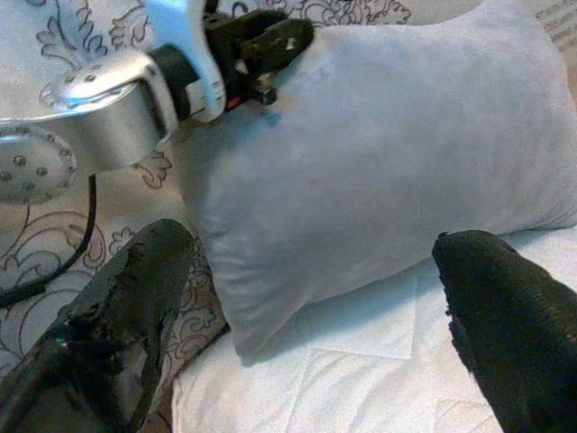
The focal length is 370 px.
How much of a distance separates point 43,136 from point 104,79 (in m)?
0.044

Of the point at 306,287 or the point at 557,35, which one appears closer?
the point at 306,287

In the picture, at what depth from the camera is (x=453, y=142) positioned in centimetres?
28.3

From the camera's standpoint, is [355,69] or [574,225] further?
[574,225]

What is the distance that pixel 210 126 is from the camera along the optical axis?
0.900 feet

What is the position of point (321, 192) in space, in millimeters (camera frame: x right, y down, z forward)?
(24, -15, 266)

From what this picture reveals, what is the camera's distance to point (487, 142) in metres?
0.291

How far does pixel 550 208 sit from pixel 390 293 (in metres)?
0.177

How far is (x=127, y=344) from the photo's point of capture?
6.3 cm

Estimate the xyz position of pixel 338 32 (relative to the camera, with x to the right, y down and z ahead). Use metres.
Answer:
(0.040, -0.147, 0.294)

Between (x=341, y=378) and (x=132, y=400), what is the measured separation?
0.868 feet

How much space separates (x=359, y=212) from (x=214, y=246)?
115 mm

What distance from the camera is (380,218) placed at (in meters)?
0.278

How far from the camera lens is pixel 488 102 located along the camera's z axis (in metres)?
0.289

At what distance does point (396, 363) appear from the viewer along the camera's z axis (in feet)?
0.971

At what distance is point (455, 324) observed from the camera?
0.090 metres

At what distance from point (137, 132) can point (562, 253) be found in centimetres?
39.1

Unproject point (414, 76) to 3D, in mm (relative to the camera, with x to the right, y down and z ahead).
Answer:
(97, -106, 281)

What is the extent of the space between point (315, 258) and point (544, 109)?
0.235 m

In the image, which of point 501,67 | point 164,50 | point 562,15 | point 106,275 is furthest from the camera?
point 562,15

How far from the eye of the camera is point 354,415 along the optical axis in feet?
0.892

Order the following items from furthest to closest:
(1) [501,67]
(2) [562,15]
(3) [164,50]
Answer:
(2) [562,15]
(1) [501,67]
(3) [164,50]

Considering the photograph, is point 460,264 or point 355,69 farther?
point 355,69
